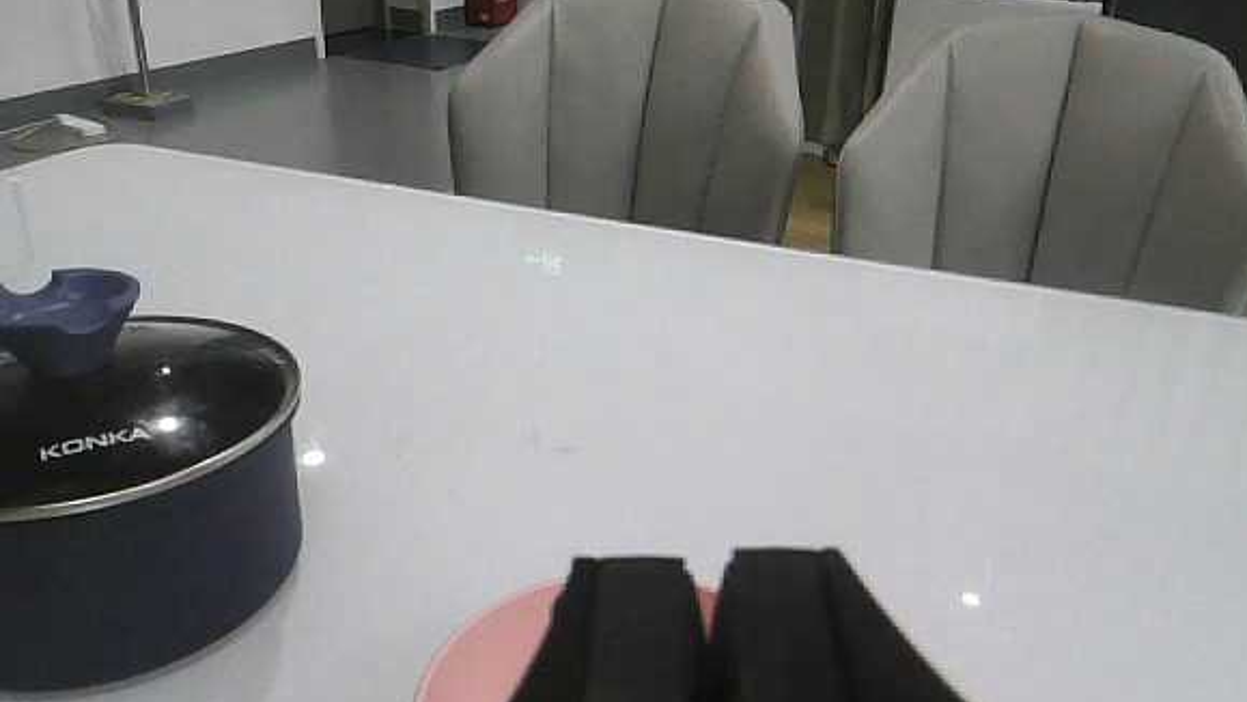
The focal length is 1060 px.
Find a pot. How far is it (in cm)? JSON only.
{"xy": [151, 513], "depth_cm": 39.2}
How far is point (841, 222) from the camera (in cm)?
130.5
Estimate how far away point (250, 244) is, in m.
0.88
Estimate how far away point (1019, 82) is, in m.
1.32
